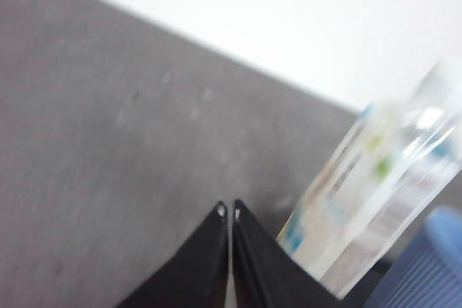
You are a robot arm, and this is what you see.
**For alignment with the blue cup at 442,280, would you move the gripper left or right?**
right

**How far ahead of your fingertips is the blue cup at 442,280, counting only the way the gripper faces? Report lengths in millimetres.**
106 millimetres

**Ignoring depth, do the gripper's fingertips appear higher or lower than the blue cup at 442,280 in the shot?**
higher

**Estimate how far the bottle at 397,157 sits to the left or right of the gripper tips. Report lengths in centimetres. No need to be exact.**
right: 9 centimetres

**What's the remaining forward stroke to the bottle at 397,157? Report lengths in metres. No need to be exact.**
0.09 metres

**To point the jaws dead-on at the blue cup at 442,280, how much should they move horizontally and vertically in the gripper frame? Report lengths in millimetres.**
right: 143 millimetres, down: 126 millimetres

